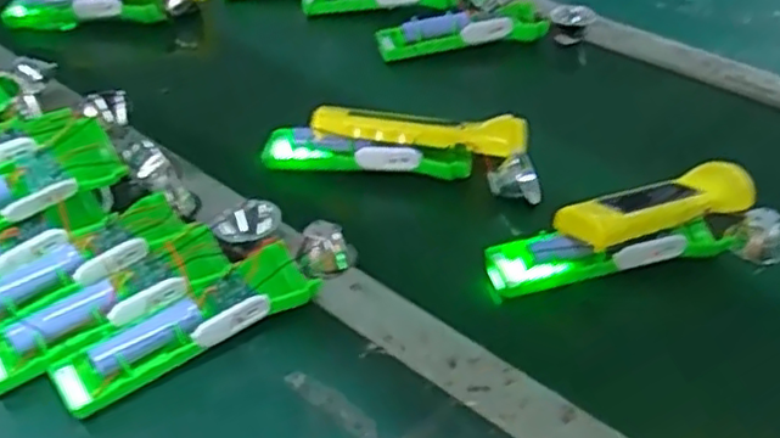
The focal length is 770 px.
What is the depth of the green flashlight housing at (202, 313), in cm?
49.0
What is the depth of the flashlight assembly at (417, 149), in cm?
62.2
